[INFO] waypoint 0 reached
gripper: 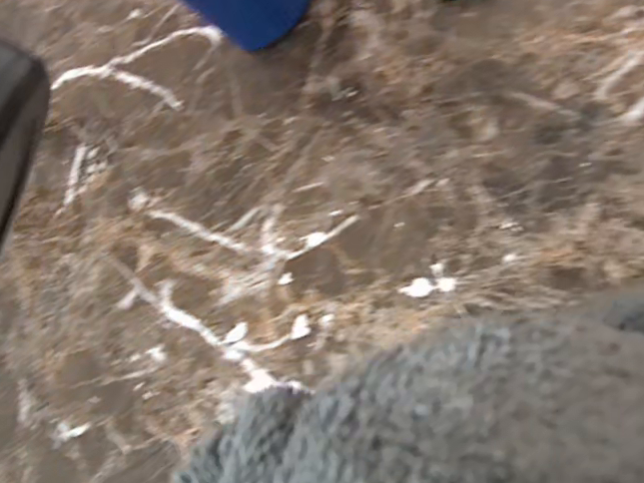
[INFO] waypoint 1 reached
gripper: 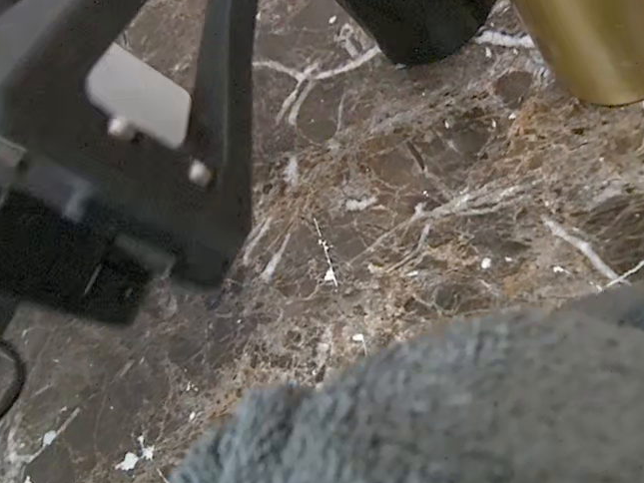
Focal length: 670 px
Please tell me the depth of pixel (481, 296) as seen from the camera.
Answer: ~9.7 inches.
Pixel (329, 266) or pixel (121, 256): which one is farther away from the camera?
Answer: Pixel (329, 266).
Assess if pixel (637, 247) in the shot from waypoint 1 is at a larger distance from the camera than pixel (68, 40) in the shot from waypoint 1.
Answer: Yes.
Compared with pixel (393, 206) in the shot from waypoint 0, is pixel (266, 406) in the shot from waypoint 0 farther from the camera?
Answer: No.
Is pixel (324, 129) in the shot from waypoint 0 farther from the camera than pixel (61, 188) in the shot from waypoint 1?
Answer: Yes.
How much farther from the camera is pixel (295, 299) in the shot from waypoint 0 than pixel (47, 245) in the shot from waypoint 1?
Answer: 6.5 inches.
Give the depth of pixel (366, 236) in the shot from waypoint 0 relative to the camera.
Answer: ~11.8 inches.
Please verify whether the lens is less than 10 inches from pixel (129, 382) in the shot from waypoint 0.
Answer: No.
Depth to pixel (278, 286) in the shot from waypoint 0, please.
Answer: ~12.8 inches.
